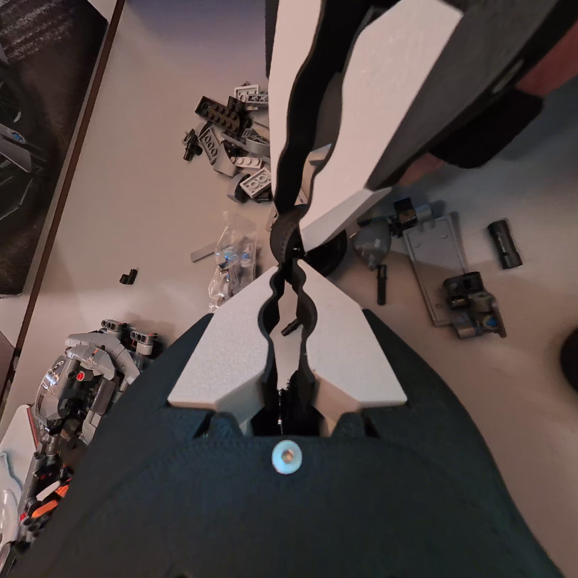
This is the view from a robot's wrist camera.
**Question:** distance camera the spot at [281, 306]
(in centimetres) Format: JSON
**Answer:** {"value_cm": 17.6}

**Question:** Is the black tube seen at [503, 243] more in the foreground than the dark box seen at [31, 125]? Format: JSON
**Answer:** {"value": true}

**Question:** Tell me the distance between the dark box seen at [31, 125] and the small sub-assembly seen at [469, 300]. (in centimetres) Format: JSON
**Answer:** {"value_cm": 47.3}

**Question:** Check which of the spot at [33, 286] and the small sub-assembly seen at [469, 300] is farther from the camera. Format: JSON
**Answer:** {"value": "spot at [33, 286]"}

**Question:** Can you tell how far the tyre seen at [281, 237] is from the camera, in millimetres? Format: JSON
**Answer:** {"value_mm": 134}

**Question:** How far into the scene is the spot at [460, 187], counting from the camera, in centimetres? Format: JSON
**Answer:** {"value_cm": 13.6}

